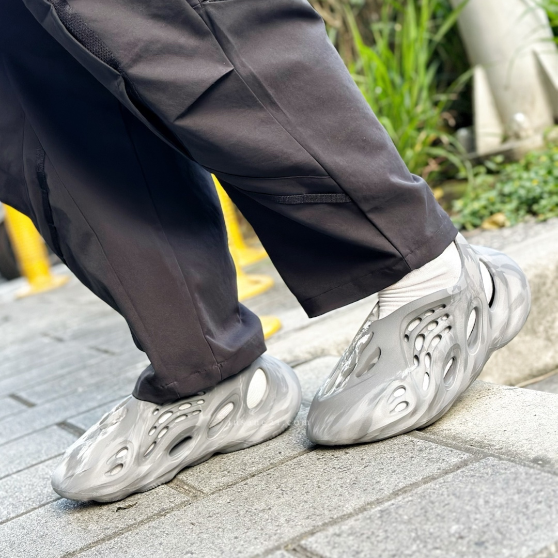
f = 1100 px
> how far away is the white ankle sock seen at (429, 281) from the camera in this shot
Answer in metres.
~1.174 m
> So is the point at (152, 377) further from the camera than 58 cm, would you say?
yes
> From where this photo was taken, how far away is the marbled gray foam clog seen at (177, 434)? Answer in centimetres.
~121.6 cm
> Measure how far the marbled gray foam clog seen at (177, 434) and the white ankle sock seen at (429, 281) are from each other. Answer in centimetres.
~32.4 cm
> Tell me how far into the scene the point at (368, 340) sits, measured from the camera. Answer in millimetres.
~1197 mm
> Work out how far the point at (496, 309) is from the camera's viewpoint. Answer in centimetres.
~122.9 cm
